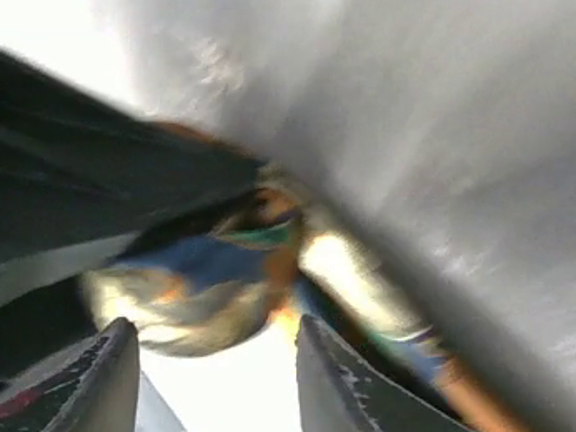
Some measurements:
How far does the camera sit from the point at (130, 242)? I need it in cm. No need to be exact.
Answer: From where the picture was taken, the point at (130, 242) is about 15 cm away.
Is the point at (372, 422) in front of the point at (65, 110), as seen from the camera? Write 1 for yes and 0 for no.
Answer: 1
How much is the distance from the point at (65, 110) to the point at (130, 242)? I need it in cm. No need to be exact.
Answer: The Euclidean distance from the point at (65, 110) to the point at (130, 242) measures 4 cm.
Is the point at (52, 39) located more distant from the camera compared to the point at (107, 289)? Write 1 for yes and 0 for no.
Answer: 1
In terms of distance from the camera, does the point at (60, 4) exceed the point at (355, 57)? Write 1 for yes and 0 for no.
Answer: 1
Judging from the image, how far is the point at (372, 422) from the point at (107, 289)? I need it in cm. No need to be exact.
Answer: Straight-line distance, the point at (372, 422) to the point at (107, 289): 9 cm.
